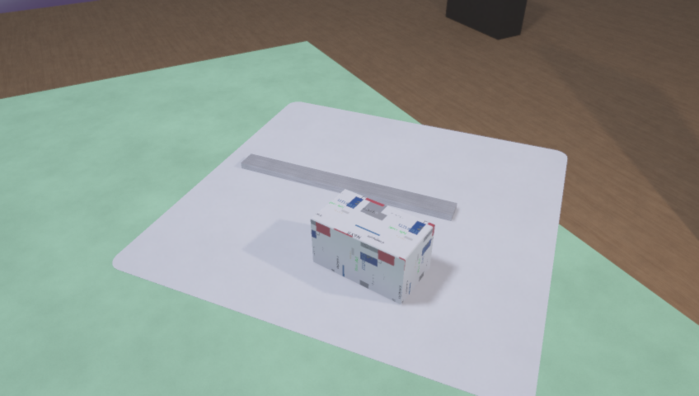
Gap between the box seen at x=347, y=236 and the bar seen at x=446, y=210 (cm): 5.6
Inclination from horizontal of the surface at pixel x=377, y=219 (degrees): 0
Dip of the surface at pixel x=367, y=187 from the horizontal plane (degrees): 0
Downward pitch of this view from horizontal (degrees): 37
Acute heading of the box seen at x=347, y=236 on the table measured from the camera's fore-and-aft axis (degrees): 56
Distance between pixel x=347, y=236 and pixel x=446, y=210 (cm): 14.1
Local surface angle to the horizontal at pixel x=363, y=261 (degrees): 90
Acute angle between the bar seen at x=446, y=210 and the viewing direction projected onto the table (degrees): 67
